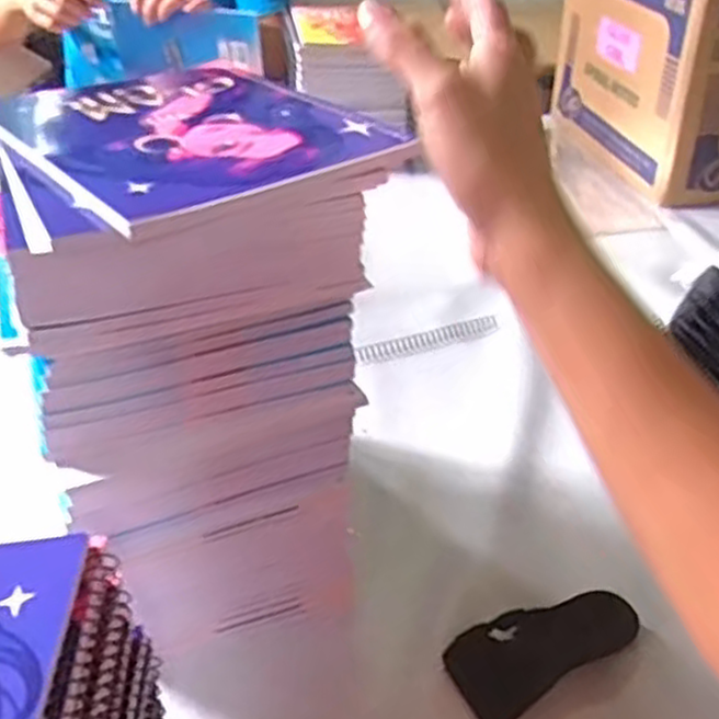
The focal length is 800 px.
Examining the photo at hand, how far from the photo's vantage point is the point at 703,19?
0.870 metres

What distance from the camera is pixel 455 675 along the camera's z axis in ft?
1.514

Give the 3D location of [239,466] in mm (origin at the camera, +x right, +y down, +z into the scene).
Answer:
(-61, 56, 428)

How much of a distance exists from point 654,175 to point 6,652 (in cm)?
94.1

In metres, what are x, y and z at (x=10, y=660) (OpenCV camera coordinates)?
(-0.115, 0.101, 0.286)

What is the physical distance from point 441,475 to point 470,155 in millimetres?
361

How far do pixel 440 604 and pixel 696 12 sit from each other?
2.438 ft

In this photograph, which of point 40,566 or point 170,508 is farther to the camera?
point 170,508

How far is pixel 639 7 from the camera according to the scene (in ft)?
3.243

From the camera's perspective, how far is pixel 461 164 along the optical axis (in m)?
0.303

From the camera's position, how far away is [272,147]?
388 mm

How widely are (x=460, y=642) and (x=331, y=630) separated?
8.2 cm

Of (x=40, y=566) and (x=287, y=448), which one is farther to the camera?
(x=287, y=448)

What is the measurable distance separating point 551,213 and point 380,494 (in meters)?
0.337

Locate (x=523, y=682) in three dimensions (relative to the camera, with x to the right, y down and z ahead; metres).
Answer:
(0.096, 0.188, 0.455)

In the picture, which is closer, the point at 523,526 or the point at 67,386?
the point at 67,386

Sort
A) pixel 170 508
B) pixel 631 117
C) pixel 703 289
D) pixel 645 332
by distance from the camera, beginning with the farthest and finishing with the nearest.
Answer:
pixel 631 117
pixel 703 289
pixel 170 508
pixel 645 332

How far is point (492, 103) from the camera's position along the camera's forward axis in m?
0.295

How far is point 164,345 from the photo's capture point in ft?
1.242

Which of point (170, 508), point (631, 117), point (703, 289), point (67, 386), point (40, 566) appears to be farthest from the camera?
point (631, 117)

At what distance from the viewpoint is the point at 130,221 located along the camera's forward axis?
0.324 m

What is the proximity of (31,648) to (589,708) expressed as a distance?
30.4cm

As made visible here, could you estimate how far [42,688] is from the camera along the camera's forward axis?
277mm
